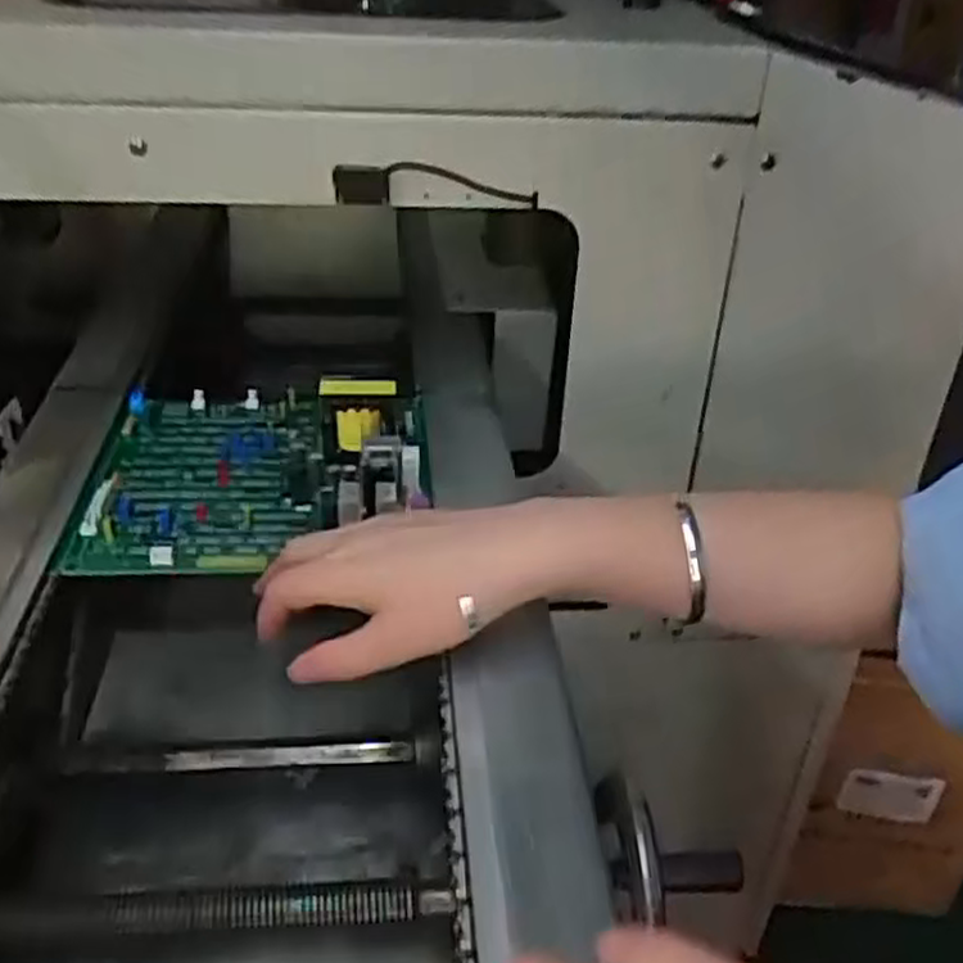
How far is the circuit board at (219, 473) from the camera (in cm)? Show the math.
Endpoints: (81, 504), (428, 499)
Real size ≈ 19.2 cm
Apparent size = √((428 − 81)² + (504 − 499)²) = 347 px
Focal length ≈ 960 px
Distance = focal length × real size ÷ apparent size = 960 × 19.2 ÷ 347 = 53.1 cm
